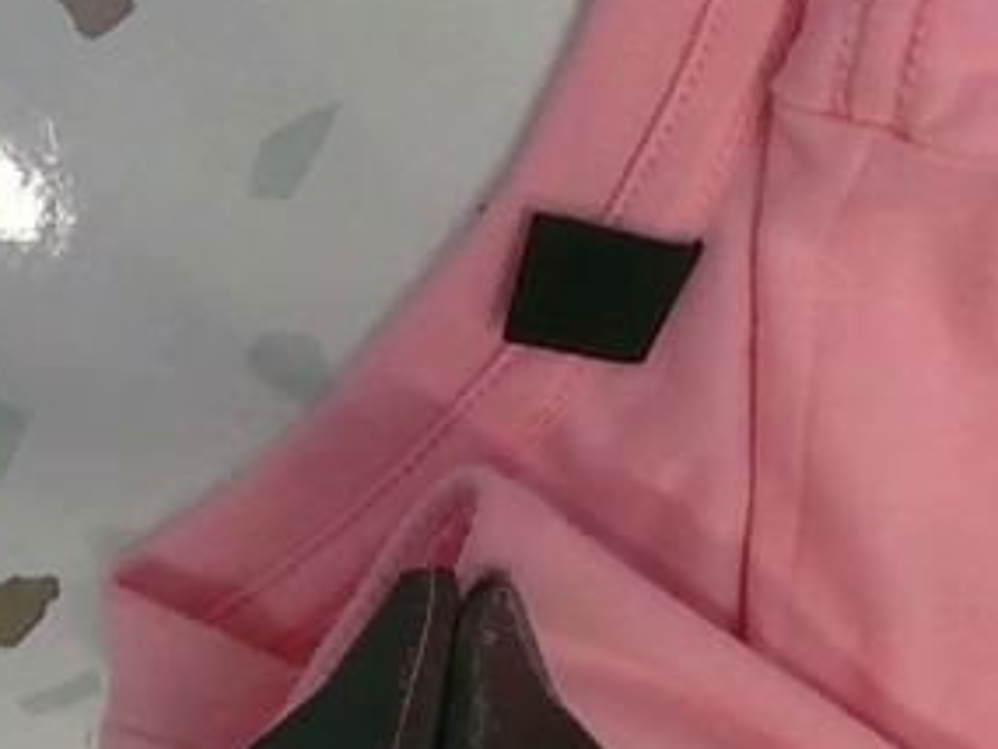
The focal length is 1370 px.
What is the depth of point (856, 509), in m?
0.17
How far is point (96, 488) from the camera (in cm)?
16.6
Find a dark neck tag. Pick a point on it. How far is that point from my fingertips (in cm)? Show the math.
Where the fingertips would meet: pixel (458, 604), depth ≈ 14.8 cm
Dark neck tag: pixel (600, 281), depth ≈ 16.0 cm
Forward = object depth − fingertip depth = 16.0 − 14.8 = 1.2 cm
Right of the fingertips ≈ 1.6 cm
Down from the fingertips ≈ -3.6 cm
Straight-line distance = √(forward² + right² + down²) = √(1.2² + 1.6² + (-3.6)²) = 4.1 cm
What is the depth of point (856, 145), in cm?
15.2
